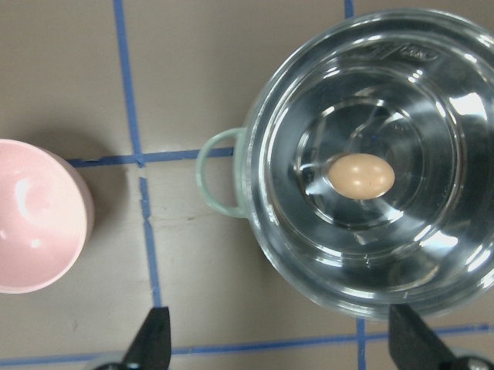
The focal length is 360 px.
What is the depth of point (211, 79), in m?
0.390
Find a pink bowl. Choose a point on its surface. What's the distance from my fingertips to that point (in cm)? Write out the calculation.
Where the fingertips would meet: at (276, 314), depth ≈ 16.0 cm
Pink bowl: at (47, 210), depth ≈ 39.9 cm
Ahead = object depth - fingertip depth = 39.9 - 16.0 = 23.9 cm
Right of the fingertips ≈ -23.7 cm
Down from the fingertips ≈ -3.1 cm
Straight-line distance = √(ahead² + right² + down²) = √(23.9² + (-23.7)² + (-3.1)²) = 33.8 cm
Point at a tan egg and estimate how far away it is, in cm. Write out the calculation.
Pixel: (360, 176)
Opposite edges: (328, 176), (394, 176)
Apparent size = 394 - 328 = 66 px
Actual size ≈ 6.0 cm
Distance from the camera = focal length × actual size / apparent size = 360 × 6.0 / 66 = 32.7 cm
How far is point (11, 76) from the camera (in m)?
0.387
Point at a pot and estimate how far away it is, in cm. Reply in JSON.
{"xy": [394, 85], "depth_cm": 33.6}
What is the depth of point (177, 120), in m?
0.396
